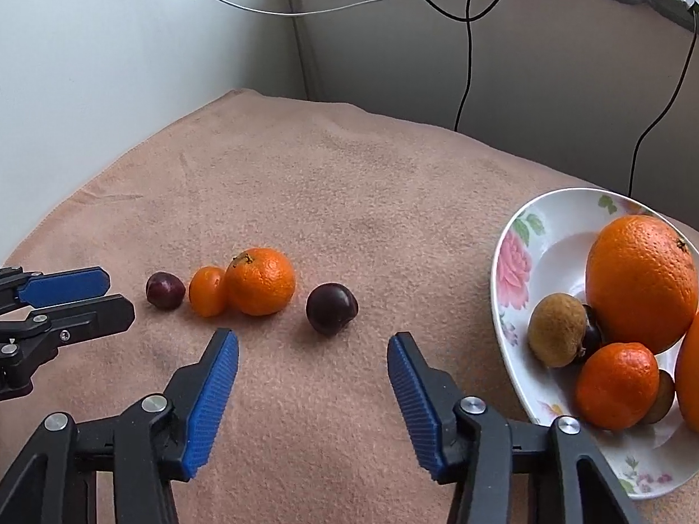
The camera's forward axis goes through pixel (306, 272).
> What are the camera-frame x, y, z coordinates of the dark plum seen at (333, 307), in metres? The axes are x right, y forward, z up.
(0.011, 0.160, -0.027)
